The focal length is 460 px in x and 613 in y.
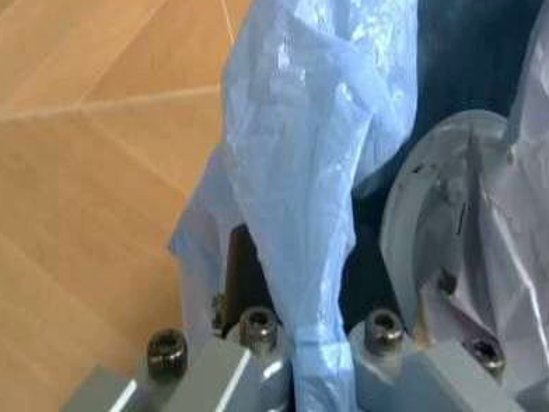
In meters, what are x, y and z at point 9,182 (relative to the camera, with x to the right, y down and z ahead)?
(-0.298, -0.019, 0.496)

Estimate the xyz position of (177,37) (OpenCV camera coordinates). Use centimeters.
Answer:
(-13.5, -17.4, 62.4)

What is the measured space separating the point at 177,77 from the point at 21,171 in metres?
0.208

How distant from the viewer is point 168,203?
1.721ft

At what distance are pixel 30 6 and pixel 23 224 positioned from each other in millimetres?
249

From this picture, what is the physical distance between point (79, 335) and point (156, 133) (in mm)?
204

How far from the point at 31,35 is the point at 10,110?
0.301ft

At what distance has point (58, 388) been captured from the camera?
427 mm

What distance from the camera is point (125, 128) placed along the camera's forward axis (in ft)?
1.816

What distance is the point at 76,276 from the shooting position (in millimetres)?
474

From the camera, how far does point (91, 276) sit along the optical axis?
477 mm

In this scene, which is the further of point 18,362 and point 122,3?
point 122,3

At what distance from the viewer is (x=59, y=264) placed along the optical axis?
18.71 inches

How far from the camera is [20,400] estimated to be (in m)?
0.417

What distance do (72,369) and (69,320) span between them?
1.53 inches

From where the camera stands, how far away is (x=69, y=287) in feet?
1.536

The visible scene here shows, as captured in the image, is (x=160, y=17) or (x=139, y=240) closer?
(x=139, y=240)

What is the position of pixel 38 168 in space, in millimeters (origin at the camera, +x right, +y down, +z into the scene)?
(-271, -32, 510)

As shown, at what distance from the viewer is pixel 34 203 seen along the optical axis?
49.3 cm

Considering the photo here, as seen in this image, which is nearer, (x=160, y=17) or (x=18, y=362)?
(x=18, y=362)

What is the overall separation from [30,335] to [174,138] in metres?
0.233
